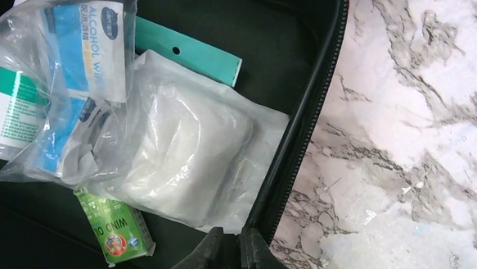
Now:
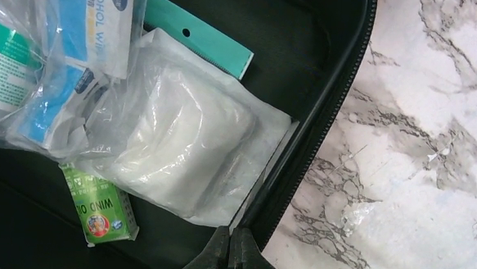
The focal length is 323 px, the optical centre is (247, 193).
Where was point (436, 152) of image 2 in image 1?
[410, 185]
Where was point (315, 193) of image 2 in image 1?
[291, 224]
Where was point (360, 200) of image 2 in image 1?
[335, 231]
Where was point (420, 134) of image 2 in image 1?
[393, 168]
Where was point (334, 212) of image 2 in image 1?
[310, 243]
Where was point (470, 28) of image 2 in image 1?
[439, 65]
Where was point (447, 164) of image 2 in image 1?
[422, 197]
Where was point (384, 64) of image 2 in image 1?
[356, 100]
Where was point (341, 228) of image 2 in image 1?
[317, 258]
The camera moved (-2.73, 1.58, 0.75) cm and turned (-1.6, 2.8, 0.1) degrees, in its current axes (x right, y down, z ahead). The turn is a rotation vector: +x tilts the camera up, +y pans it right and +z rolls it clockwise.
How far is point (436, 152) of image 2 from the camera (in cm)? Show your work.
Same point in image 1: (410, 185)
Lens distortion: small
Corrected for the turn = (410, 185) rotated by (1.6, -2.8, -0.1) degrees = (391, 176)
Shift in x = 391 − 436 = -45 px
Pixels from centre = 391 − 247 = 144 px
Depth = (focal length × move right − pixels from centre × move ahead) ÷ shift = (323 × (-2.73) − 144 × 0.75) ÷ (-45) = (-881.79 − 108) ÷ (-45) = -989.79 ÷ (-45) = 22.0 cm
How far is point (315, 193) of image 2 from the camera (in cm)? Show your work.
Same point in image 1: (291, 224)
Lens distortion: small
Corrected for the turn = (291, 224) rotated by (1.6, -2.8, -0.1) degrees = (275, 215)
Shift in x = 275 − 315 = -40 px
Pixels from centre = 275 − 247 = 28 px
Depth = (focal length × move right − pixels from centre × move ahead) ÷ shift = (323 × (-2.73) − 28 × 0.75) ÷ (-40) = (-881.79 − 21) ÷ (-40) = -902.79 ÷ (-40) = 22.6 cm
